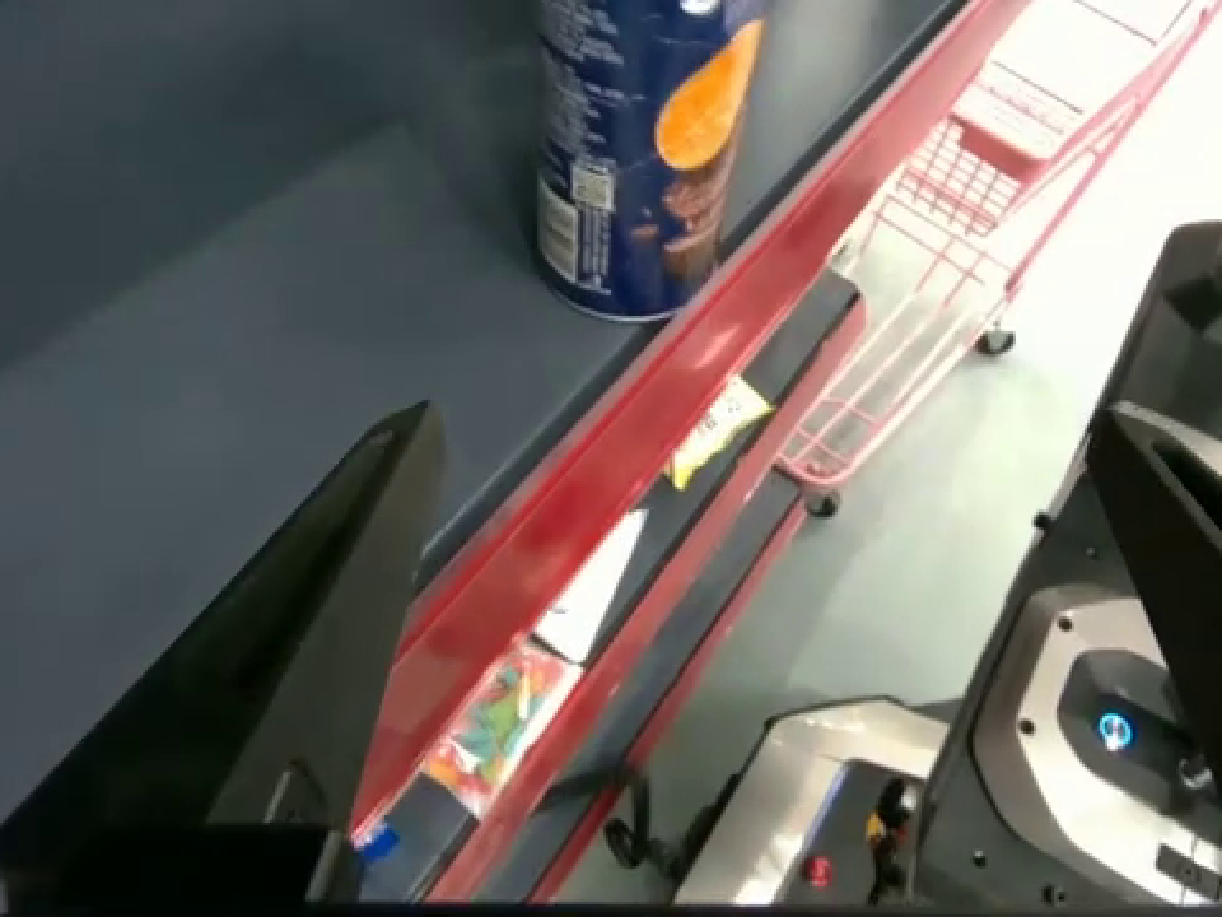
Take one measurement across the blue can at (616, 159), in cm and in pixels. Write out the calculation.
True span ≈ 5.9 cm
Edge pixels: (541, 158), (732, 161)
Apparent span = √((732 − 541)² + (161 − 158)²) = 191 px
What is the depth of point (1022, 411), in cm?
157.6
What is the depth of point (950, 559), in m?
1.39
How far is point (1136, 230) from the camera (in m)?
1.90
